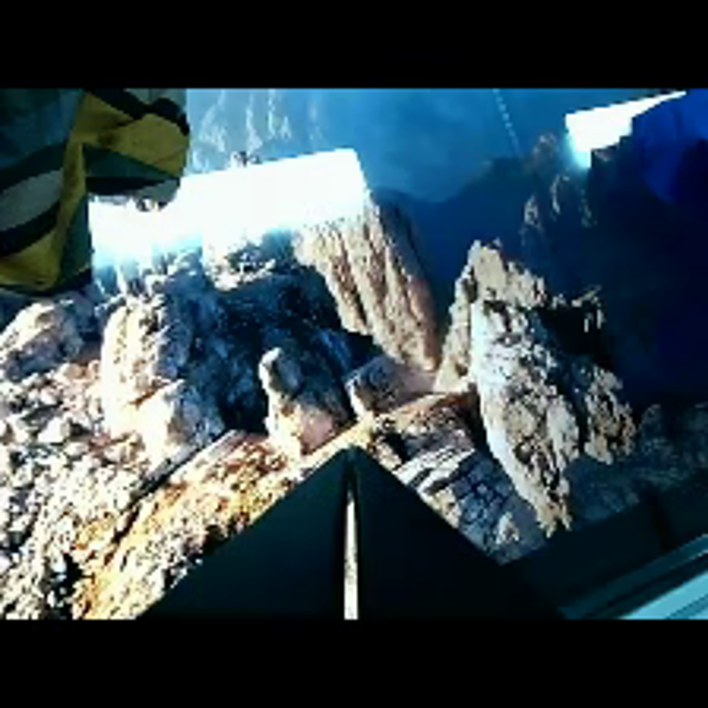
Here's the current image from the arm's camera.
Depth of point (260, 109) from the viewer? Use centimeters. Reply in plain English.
Measured from the camera, point (260, 109) is 52.3 centimeters away.
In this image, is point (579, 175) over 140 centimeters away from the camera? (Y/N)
N.
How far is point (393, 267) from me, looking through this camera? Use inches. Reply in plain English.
In camera coordinates, point (393, 267) has a depth of 20.5 inches.
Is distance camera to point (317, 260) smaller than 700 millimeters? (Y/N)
Y.
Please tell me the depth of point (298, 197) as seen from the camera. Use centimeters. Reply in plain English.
Along the camera's viewing axis, point (298, 197) is 51.0 centimeters out.
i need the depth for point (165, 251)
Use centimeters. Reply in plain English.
Point (165, 251) sits 47.3 centimeters from the camera.
